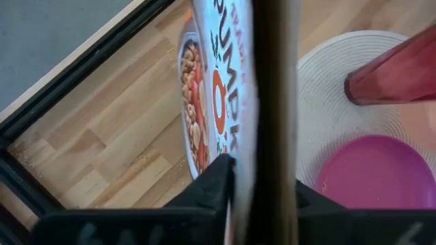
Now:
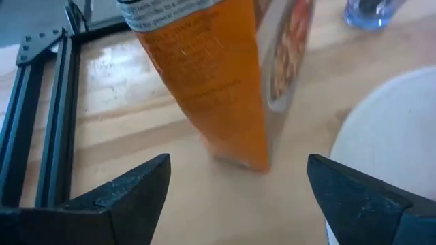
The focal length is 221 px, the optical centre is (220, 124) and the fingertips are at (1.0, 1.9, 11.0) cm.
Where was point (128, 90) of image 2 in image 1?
[100, 172]
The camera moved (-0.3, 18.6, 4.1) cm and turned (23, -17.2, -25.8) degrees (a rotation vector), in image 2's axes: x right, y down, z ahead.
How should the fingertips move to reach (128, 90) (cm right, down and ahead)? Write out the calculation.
In image 1: (100, 172)
Lens distortion: small
Corrected for the turn = (100, 172) rotated by (-23, 17.2, 25.8) degrees = (137, 216)
Parallax in y = 216 - 90 = 126 px
Pixels from centre = 216 - 124 = 92 px
Depth = (focal length * move down - pixels from centre * move ahead) / parallax = (221 * 18.6 - 92 * 4.1) / 126 = (4110.6 - 377.2) / 126 = 3733.4 / 126 = 29.6 cm
Right of the camera = (x - centre x) * depth / focal length = (128 - 220) * 29.6 / 221 = -12.3 cm
Down from the camera = (y - centre y) * depth / focal length = (90 - 124) * 29.6 / 221 = -4.6 cm
From the fingertips = (right, down, depth) - fingertips = (-12.3, -4.6, 29.6) - (1.0, 1.9, 11.0) = (-13.3, -6.5, 18.6) cm
Between the fingers? no
